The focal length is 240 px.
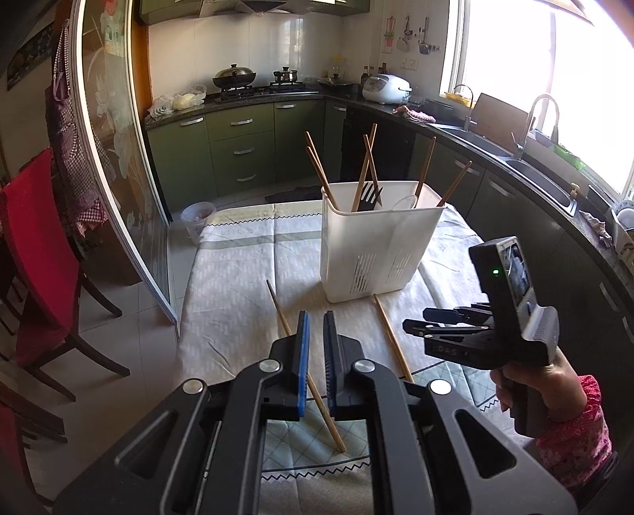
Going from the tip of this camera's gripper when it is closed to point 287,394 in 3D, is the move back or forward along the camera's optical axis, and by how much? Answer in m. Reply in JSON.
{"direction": "back", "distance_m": 0.061}

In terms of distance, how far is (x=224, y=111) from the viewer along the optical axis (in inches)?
50.40

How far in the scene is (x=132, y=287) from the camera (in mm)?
1175

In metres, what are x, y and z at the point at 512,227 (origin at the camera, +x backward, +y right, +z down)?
(-0.697, 0.754, -0.121)

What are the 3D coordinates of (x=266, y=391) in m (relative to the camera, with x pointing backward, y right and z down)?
(-0.071, -0.016, 0.043)

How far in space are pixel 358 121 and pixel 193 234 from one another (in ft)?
4.074

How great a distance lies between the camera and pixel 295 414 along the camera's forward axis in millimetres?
65

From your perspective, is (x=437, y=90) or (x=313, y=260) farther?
(x=437, y=90)

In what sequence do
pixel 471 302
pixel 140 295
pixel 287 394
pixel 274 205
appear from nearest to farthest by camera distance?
pixel 287 394, pixel 471 302, pixel 274 205, pixel 140 295

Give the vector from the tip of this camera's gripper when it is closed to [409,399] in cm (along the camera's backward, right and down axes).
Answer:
(6.5, 3.1, 1.1)

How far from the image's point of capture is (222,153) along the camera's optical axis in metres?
1.475

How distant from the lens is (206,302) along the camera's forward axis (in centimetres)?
33.5

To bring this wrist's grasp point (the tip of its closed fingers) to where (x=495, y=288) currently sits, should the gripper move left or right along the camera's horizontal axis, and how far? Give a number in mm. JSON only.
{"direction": "right", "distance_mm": 146}

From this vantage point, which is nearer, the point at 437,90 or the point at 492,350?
the point at 492,350

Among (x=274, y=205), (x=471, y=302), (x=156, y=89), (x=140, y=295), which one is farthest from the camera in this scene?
(x=156, y=89)

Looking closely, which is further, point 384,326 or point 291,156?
point 291,156

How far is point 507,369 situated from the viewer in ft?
0.467

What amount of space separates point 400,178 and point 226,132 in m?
1.139

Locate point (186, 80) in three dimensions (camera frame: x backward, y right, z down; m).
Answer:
(-1.336, -1.015, -1.419)

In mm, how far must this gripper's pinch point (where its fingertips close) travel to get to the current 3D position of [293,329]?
192

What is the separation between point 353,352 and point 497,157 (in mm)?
1111

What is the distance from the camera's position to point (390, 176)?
4.149ft

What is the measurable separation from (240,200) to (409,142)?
129.5 centimetres

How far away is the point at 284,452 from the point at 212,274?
0.936 feet

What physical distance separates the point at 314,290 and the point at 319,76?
7.458ft

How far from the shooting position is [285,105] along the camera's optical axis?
143.2 cm

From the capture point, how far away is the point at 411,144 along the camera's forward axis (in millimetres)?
1029
